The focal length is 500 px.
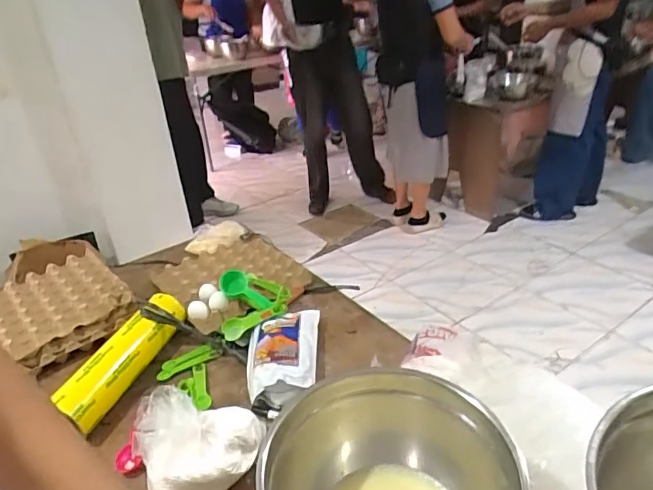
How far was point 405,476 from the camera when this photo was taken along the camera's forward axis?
0.595 m

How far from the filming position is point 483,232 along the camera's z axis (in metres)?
2.613

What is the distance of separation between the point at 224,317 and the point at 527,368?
60.4 centimetres

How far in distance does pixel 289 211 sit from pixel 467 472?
7.688 feet

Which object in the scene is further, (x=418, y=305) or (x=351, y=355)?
(x=418, y=305)

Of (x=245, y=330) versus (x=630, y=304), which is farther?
(x=630, y=304)

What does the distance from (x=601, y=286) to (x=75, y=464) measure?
87.26 inches

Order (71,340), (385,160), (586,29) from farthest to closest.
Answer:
(385,160) → (586,29) → (71,340)

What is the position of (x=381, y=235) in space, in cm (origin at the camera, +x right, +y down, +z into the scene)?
(29.0, -5.2, 263.1)

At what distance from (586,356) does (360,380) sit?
1.380 m

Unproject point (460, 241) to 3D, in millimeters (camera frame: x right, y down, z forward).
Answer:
(684, -19, 2528)

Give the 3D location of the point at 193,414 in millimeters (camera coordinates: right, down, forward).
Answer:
(-193, 246, 719)

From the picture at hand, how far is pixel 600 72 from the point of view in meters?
2.413

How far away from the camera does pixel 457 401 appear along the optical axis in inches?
22.11

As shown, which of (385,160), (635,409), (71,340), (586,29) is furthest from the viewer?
(385,160)

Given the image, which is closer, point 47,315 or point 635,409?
point 635,409

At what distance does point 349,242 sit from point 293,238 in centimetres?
28.9

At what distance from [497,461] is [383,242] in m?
2.016

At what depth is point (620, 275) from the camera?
7.060ft

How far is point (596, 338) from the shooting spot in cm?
184.1

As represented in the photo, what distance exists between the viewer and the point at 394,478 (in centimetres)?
59.4

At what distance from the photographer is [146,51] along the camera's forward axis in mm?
1479

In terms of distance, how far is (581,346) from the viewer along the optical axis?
5.963 ft
